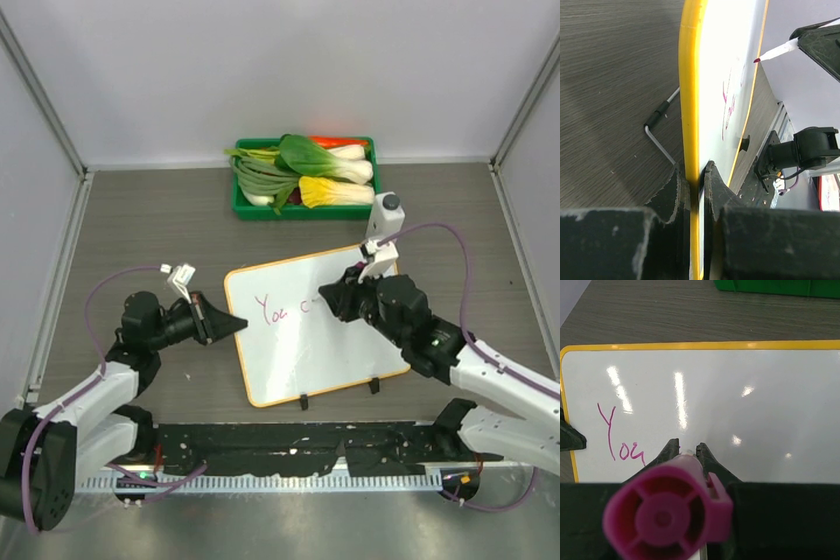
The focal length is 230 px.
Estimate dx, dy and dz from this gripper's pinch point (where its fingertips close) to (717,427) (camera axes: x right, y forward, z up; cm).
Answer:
(2.2, 3.0, 1.2)

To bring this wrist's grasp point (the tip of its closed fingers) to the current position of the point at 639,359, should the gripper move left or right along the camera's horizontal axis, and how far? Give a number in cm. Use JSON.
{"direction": "left", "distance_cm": 4.4}

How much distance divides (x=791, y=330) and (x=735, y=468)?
26.4cm

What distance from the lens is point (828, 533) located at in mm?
31

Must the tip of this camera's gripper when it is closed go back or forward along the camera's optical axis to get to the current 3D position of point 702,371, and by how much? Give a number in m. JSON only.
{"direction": "forward", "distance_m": 0.024}

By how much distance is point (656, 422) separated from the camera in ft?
0.675

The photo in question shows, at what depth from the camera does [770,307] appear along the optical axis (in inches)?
14.69

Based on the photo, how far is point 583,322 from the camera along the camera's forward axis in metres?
0.566

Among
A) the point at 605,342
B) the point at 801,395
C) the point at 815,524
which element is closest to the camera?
the point at 815,524

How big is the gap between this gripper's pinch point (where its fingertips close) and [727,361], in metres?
0.067

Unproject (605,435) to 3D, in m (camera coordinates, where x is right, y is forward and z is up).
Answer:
(-0.100, 0.239, -0.016)

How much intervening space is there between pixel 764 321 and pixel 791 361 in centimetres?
25.9

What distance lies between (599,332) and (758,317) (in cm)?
36.8

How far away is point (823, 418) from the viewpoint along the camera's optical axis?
14.6 centimetres

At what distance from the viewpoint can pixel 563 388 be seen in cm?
24.9

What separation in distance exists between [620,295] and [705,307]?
9.88 inches

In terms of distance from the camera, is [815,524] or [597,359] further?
[597,359]

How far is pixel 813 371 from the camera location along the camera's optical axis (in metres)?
0.142

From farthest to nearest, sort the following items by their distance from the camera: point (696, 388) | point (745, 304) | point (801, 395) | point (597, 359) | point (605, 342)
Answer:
point (605, 342)
point (745, 304)
point (597, 359)
point (696, 388)
point (801, 395)

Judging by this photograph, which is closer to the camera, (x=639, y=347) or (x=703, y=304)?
(x=639, y=347)

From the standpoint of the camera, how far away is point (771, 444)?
0.165m

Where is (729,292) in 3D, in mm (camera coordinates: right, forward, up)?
(54, 417, 233)

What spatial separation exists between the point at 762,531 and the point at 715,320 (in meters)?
0.426

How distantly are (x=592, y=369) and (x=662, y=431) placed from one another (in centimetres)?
9.7

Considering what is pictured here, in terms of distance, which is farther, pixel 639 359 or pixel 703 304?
pixel 703 304

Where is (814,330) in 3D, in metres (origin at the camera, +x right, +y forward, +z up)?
(0.165, 0.334, 0.130)

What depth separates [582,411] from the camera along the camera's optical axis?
0.246 metres
